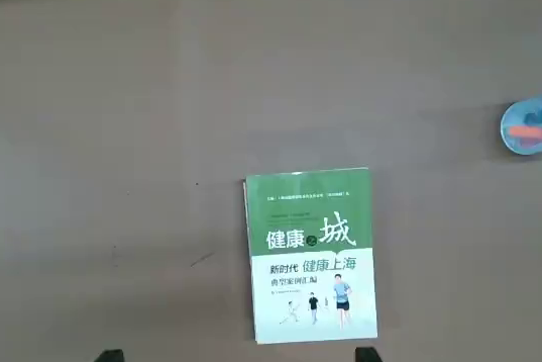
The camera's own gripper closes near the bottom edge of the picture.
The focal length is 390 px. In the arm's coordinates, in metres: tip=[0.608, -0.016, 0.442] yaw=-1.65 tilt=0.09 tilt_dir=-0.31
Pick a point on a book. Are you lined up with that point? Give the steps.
Book: pixel (309, 218)
Spot straight below the gripper: (254, 245)
Gap right in the picture ~ 0.077 m
Gap up in the picture ~ 0.036 m
Picture right, in the arm's axes = (cos(yaw), sin(yaw)) = (cos(-1.65), sin(-1.65)) = (-0.079, -0.997)
Picture up, in the arm's axes = (-sin(yaw), cos(yaw)) = (0.997, -0.079)
Move = gap right * picture right + gap up * picture up = 0.077 * (-0.079, -0.997) + 0.036 * (0.997, -0.079) = (0.030, -0.080) m
Goal = tip + move = (0.608, -0.016) + (0.030, -0.080) = (0.638, -0.096) m
Length of the move = sqrt(0.030**2 + (-0.080)**2) = 0.085 m
Lined up (within 0.02 m)? 0.085 >= 0.02, so no
